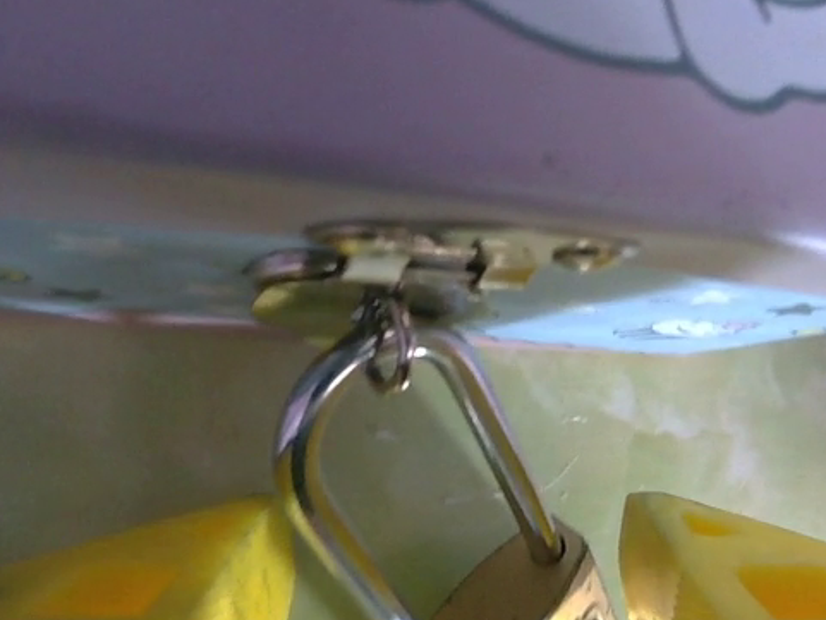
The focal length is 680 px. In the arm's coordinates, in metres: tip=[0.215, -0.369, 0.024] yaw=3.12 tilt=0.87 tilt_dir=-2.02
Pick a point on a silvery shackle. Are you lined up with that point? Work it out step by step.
Silvery shackle: pixel (497, 443)
Going straight down, the gripper lands at: (454, 485)
Error right in the image ≈ -0.002 m
Error up in the image ≈ 0.005 m
Image right, in the arm's axes = (cos(yaw), sin(yaw)) = (cos(3.12), sin(3.12)) = (-1.000, 0.022)
Image up, in the arm's axes = (-sin(yaw), cos(yaw)) = (-0.022, -1.000)
Move = error right · image right + error up · image up = -0.002 · (-1.000, 0.022) + 0.005 · (-0.022, -1.000) = (0.002, -0.005) m
Target = tip + move = (0.215, -0.369) + (0.002, -0.005) = (0.217, -0.374) m
Length of the move = √(0.002² + (-0.005)²) = 0.005 m
Lined up (within 0.02 m)? 0.005 < 0.02, so yes
